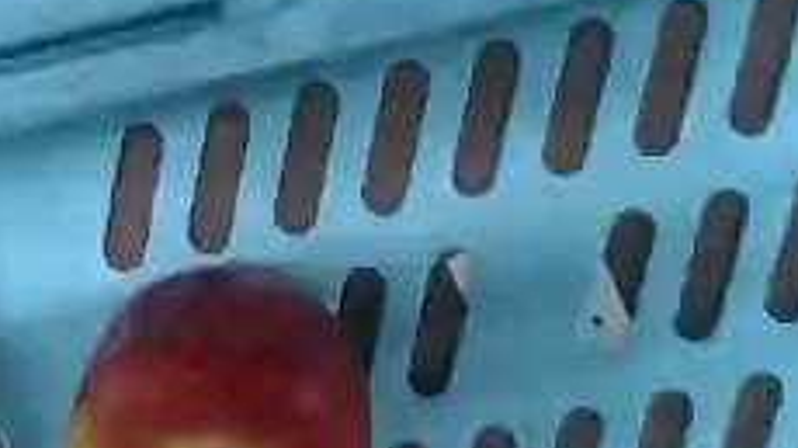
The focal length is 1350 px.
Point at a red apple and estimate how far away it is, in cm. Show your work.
Pixel: (216, 432)
Edge pixels: (71, 437), (369, 437)
Span in the image = 369 - 71 = 298 px
Physical span: about 6.2 cm
Distance = focal length * physical span / span in the image = 1350 * 6.2 / 298 = 28.1 cm
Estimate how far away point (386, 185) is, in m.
0.322
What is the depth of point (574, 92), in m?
0.312
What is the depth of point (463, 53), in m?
0.313
